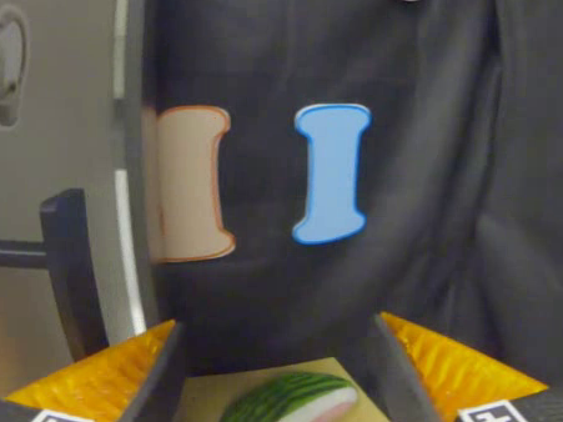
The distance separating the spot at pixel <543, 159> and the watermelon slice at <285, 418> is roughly 0.800 m.
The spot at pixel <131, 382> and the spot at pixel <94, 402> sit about 0.016 m from each other.
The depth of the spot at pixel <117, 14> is 0.283 m.
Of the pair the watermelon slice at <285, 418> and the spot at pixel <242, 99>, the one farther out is the spot at pixel <242, 99>.
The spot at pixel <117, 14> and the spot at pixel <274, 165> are 0.493 m apart.
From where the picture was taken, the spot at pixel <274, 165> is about 0.751 m away.
